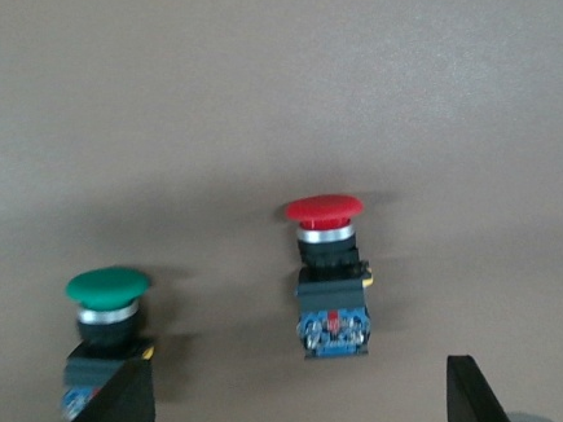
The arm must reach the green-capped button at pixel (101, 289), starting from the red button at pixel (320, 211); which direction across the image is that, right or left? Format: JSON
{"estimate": "left"}
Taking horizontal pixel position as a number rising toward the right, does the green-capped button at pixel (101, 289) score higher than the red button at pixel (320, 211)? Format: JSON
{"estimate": "no"}
